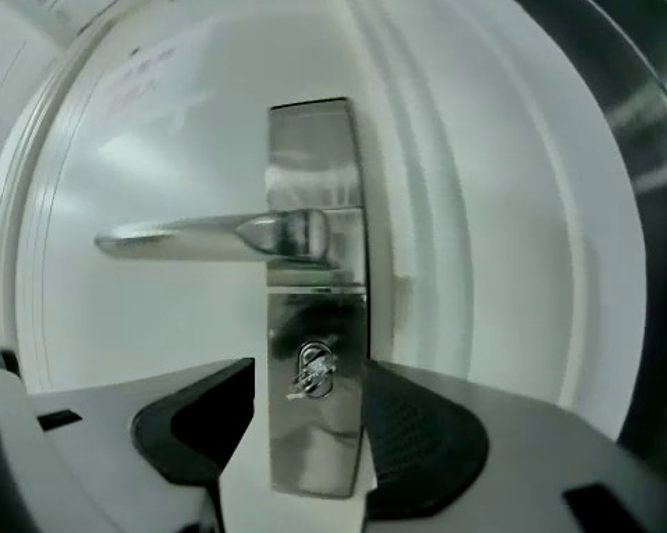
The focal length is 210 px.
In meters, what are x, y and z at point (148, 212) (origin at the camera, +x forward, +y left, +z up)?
(0.152, 0.177, 0.053)

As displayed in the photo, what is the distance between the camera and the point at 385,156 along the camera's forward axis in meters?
0.145

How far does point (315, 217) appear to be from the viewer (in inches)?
3.28

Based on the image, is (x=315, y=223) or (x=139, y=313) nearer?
(x=315, y=223)

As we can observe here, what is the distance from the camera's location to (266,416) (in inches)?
5.33

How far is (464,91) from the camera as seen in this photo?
104 millimetres

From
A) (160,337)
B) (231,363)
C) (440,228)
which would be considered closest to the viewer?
(231,363)

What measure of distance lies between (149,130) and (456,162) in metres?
0.301

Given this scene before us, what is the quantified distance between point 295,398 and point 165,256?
12.1cm

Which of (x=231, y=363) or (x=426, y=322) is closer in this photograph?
(x=231, y=363)

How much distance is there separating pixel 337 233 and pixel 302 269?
3.2 cm

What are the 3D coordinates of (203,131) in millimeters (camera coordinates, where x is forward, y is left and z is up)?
(156, 121, 132)

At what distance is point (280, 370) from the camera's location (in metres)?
0.132

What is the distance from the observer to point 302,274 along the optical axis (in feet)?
0.431

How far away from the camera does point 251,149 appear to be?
0.153 m

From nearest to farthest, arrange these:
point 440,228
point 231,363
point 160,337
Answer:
point 231,363 < point 440,228 < point 160,337

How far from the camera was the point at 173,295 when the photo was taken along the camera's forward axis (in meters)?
0.146

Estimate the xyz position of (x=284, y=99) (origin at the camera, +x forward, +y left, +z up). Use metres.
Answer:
(0.155, 0.039, 0.152)

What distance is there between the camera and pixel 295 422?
129 mm

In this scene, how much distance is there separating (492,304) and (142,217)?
282 mm

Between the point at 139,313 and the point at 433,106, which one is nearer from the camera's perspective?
the point at 433,106

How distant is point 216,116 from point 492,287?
258 mm

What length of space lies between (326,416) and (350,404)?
0.75 inches
